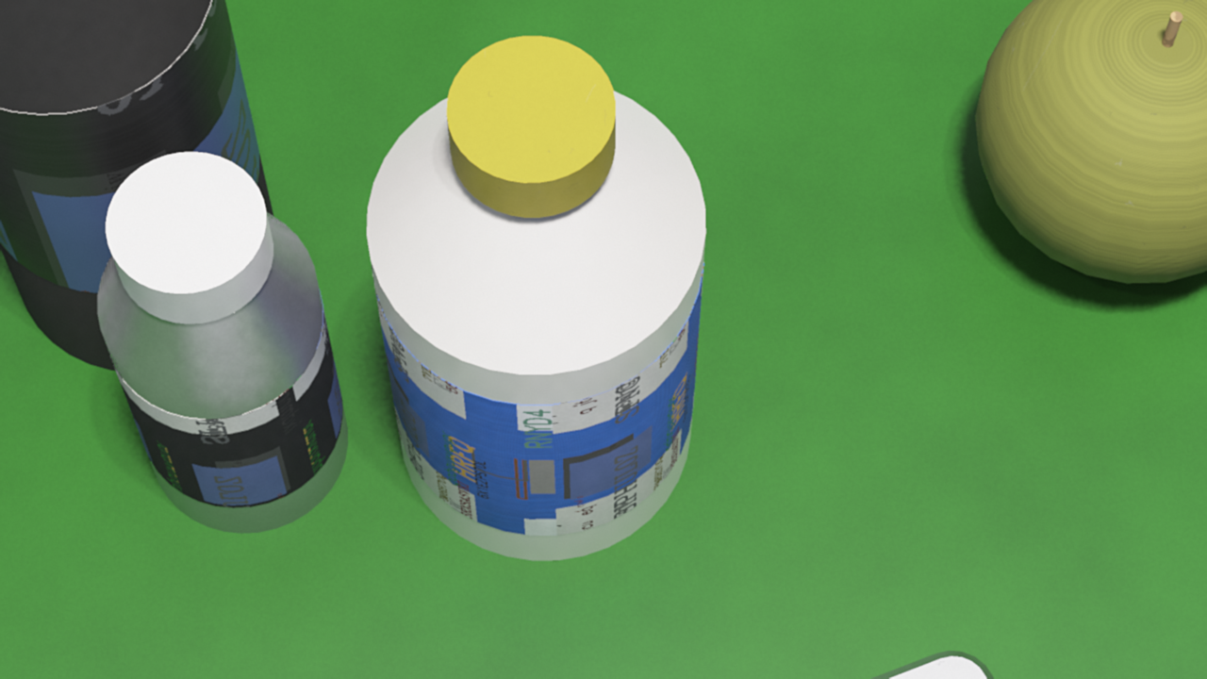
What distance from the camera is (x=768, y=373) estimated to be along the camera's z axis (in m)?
0.619

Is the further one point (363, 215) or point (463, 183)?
point (363, 215)

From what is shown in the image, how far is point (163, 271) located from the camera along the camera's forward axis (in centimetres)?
51.4

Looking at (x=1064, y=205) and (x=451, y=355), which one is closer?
(x=451, y=355)

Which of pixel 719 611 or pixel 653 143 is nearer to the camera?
pixel 653 143

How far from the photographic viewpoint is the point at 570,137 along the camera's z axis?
486 mm

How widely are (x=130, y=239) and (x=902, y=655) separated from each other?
0.190 m

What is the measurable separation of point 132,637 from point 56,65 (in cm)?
14.6

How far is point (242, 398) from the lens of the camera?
0.542 m

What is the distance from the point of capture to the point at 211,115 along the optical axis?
1.798 ft

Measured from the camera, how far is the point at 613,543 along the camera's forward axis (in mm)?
601

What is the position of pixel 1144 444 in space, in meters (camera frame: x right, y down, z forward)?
(0.120, 0.023, 0.612)

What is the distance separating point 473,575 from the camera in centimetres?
59.9

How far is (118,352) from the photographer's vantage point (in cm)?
54.0

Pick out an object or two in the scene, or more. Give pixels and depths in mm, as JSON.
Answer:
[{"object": "bottle", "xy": [539, 302], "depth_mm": 506}]

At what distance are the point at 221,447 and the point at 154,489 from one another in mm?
53

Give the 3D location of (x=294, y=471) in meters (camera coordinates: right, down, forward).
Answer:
(-0.065, 0.028, 0.582)

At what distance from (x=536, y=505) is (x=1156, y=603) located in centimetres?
13.7
